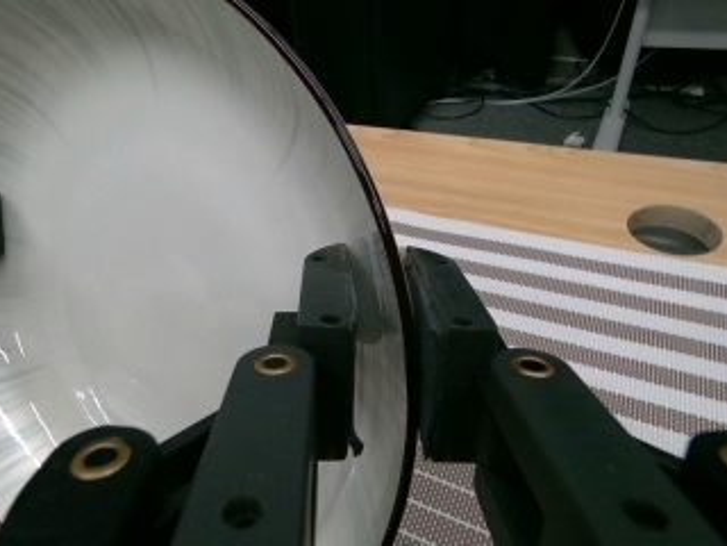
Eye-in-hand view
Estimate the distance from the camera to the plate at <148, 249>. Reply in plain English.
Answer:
Looking through the camera, the plate at <148, 249> is about 15.8 centimeters away.
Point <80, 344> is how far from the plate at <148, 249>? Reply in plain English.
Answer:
The 3D distance between the plate at <148, 249> and point <80, 344> comes to 4.7 centimeters.
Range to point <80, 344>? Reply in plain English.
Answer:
From the lens, point <80, 344> is about 17.0 centimeters away.
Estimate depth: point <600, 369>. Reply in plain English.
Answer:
Measured from the camera, point <600, 369> is 24.1 centimeters away.
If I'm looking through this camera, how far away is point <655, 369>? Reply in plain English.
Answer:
Relative to the camera, point <655, 369> sits at a depth of 23.9 centimeters.
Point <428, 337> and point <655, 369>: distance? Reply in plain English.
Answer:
The Euclidean distance from point <428, 337> to point <655, 369> measures 20.6 centimeters.
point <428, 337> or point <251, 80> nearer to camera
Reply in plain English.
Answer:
Of point <428, 337> and point <251, 80>, the shallower in depth is point <428, 337>.
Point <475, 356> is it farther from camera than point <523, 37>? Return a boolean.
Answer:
False
